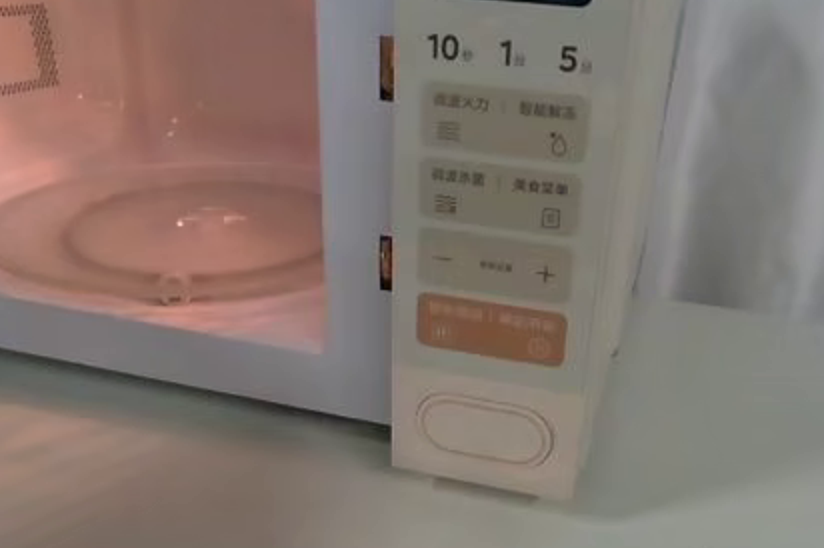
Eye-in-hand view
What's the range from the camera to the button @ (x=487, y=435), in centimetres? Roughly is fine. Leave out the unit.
33

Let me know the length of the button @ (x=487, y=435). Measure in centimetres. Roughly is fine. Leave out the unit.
6

